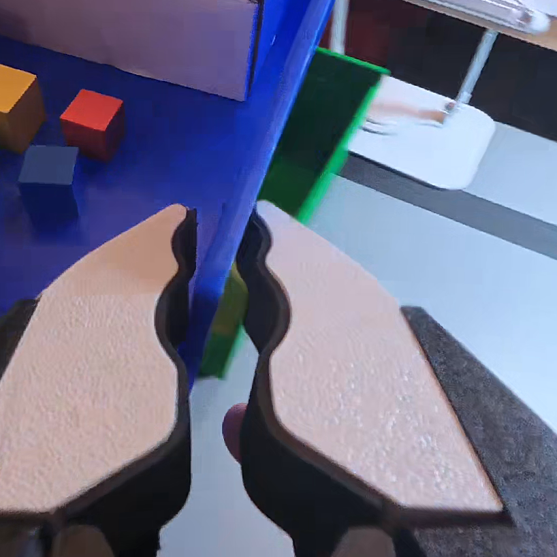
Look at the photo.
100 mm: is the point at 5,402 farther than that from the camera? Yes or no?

no

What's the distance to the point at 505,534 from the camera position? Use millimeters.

66 mm

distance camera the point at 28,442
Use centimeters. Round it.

7 cm

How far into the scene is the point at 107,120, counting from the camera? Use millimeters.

215 mm

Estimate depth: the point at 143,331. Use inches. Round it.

3 in

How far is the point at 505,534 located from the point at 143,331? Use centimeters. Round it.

5 cm

